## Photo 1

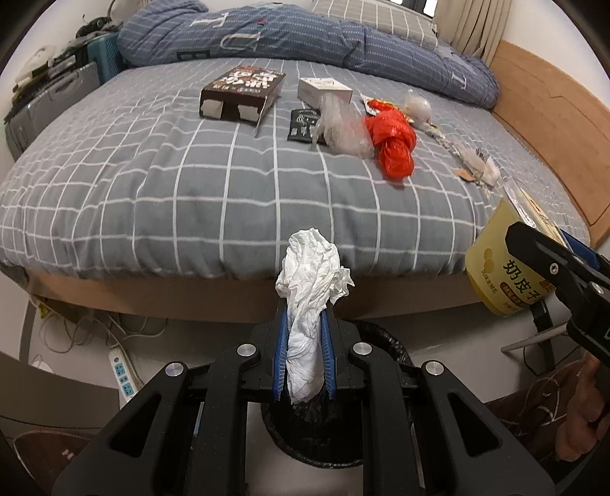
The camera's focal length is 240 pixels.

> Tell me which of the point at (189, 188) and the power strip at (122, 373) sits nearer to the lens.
the point at (189, 188)
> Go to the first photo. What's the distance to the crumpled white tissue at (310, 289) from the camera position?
approximately 10.7 centimetres
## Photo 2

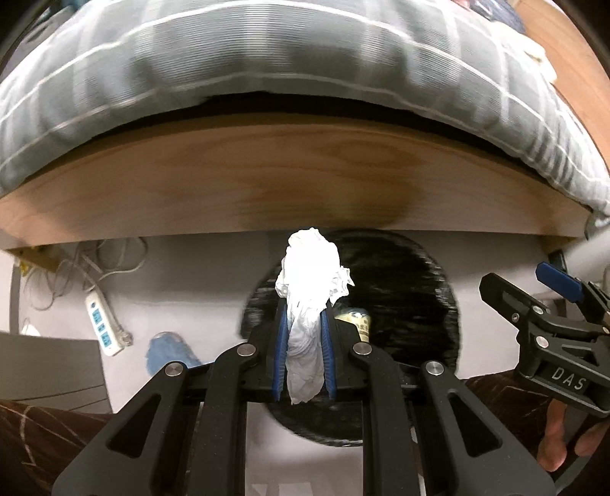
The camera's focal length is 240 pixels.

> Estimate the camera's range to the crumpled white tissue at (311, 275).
approximately 11.1 centimetres
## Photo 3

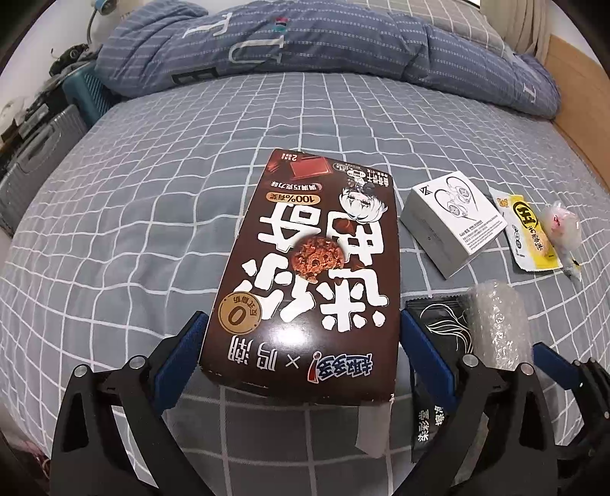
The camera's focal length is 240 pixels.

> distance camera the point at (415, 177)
approximately 22.8 centimetres
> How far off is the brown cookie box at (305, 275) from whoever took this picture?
approximately 11.3 centimetres
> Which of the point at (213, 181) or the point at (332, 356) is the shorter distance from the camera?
the point at (332, 356)
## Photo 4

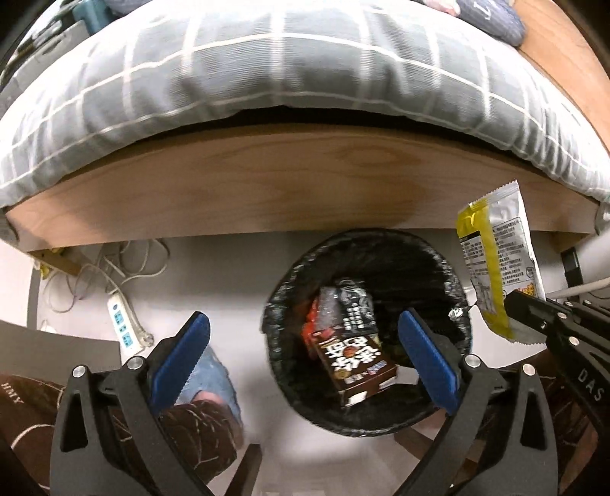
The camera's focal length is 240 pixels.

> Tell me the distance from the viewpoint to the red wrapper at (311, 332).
approximately 40.4 centimetres
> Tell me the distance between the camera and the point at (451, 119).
approximately 11.9 centimetres
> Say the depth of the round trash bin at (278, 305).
approximately 27.0 centimetres
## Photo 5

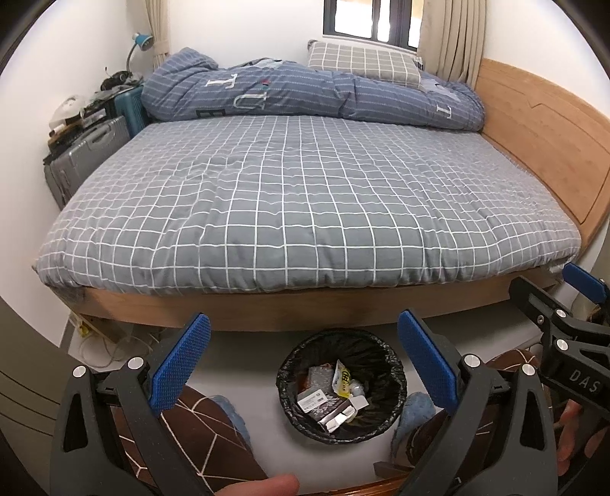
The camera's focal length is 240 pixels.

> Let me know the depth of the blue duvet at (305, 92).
approximately 84.9 centimetres
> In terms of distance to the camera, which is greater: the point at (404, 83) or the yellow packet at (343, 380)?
the point at (404, 83)
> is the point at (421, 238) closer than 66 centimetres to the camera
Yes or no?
yes
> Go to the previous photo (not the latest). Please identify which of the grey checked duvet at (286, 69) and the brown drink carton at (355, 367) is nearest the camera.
the grey checked duvet
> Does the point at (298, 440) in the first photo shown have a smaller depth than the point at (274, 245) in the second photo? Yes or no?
yes
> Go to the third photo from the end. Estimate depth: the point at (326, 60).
approximately 46.0 centimetres
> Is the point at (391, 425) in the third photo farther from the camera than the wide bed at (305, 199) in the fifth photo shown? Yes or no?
no
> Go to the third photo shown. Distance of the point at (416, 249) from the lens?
approximately 17.9 centimetres
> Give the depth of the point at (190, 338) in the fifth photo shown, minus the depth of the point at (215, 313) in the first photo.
-26.4 centimetres
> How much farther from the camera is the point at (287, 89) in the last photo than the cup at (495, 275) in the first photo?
72.4 centimetres
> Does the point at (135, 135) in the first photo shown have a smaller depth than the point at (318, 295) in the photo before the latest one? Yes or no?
yes
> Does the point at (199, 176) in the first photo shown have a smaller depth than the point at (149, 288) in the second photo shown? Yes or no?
yes
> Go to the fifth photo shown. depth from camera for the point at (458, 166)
approximately 64.9 centimetres
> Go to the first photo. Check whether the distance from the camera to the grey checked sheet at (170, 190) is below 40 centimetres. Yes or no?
yes
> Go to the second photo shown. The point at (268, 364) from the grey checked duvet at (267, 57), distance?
approximately 11.3 centimetres
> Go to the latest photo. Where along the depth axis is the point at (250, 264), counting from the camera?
approximately 36.0 centimetres
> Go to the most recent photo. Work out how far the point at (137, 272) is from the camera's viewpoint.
approximately 34.4 centimetres
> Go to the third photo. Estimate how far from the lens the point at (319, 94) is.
approximately 39.1 centimetres
